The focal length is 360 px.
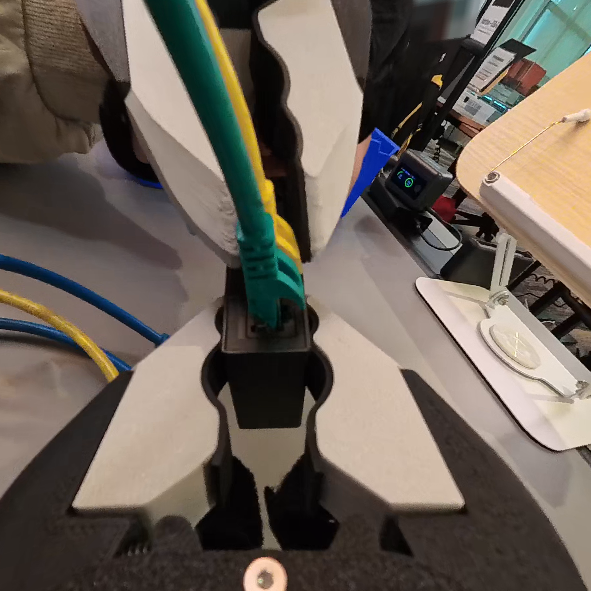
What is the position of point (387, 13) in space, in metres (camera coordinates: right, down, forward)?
(0.246, -0.777, 1.128)

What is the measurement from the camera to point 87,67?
0.21 metres

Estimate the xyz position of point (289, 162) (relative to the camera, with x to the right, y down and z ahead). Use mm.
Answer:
(-3, -36, 105)

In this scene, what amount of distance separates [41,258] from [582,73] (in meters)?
0.49

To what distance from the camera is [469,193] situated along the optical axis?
38.4 centimetres

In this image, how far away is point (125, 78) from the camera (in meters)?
0.10

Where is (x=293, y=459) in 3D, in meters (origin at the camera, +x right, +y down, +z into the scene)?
(-0.003, 0.097, 0.199)

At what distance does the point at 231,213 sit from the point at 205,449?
57 millimetres

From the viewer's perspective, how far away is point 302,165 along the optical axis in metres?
0.10

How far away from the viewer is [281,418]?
119mm

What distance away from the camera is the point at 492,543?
5.6 cm

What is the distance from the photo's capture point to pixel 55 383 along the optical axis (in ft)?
0.56

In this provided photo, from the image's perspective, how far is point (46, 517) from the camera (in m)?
0.05

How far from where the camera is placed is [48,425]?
155 mm
